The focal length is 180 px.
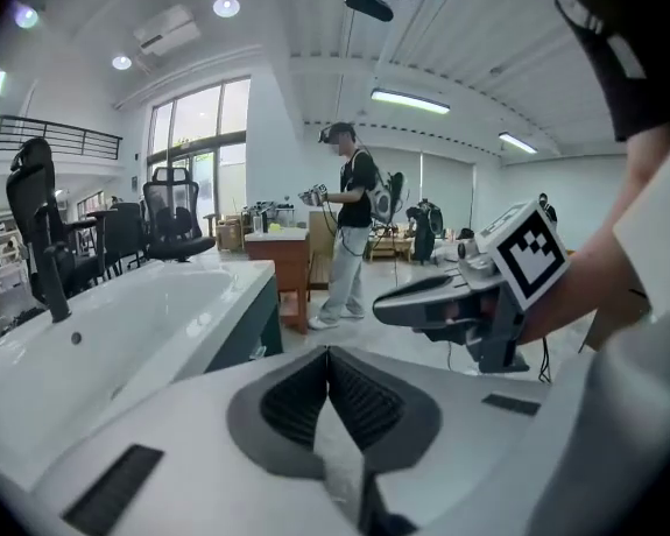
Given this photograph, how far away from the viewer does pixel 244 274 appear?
0.35m

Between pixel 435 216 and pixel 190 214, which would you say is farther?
pixel 435 216

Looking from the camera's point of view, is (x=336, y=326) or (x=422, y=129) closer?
(x=336, y=326)

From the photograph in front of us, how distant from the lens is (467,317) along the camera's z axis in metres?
0.15

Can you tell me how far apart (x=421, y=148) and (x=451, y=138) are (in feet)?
2.74

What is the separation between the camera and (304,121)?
9.556 feet

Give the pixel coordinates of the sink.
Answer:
(125, 335)

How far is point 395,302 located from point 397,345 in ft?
4.30

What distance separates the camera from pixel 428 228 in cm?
290.3

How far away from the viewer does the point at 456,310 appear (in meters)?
0.15

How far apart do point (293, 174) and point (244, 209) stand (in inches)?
49.23

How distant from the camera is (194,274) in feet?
1.15

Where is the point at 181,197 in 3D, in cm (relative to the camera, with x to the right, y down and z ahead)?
(-139.0, -63.3, 119.0)

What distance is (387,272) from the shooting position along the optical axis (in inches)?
110.48

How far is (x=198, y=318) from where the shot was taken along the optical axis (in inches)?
7.67

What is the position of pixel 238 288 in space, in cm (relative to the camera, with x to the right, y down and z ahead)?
(-17.2, 3.8, 28.7)

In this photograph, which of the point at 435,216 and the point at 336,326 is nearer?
the point at 336,326

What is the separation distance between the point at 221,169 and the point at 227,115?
4.678 ft
